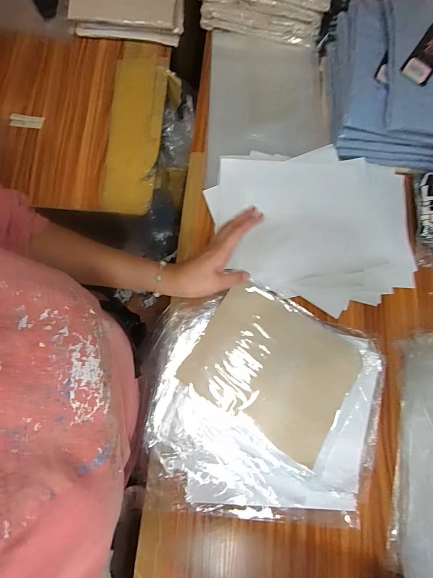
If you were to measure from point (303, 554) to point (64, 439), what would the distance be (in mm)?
434

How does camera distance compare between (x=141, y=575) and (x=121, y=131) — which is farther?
(x=121, y=131)

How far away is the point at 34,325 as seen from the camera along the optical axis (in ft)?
0.664

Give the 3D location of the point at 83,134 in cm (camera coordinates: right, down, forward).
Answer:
(-26.6, -30.9, 58.2)

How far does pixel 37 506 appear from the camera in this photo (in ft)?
0.608

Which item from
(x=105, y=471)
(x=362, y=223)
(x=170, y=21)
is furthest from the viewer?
(x=170, y=21)

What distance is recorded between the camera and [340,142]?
51.4cm

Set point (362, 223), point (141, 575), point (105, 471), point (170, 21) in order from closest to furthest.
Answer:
point (105, 471) → point (141, 575) → point (362, 223) → point (170, 21)

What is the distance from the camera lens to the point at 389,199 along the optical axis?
54.7cm

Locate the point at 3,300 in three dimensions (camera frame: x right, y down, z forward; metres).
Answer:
(-0.138, 0.007, 0.188)

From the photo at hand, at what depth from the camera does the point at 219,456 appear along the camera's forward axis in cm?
44.2

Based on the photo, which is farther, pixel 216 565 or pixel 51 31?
pixel 51 31

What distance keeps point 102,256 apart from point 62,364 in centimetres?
17.4

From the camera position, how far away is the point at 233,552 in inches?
17.17

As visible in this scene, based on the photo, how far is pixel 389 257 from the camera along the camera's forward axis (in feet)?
1.708

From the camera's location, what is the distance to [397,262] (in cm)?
52.0

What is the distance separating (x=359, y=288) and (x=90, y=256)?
43.2 cm

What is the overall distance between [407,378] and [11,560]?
0.520 m

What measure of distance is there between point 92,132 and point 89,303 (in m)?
0.480

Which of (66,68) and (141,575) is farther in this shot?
(66,68)

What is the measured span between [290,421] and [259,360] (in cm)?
10.5

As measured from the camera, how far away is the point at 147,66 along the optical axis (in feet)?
2.131

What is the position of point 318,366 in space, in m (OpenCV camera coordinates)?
(0.168, 0.128, 0.479)
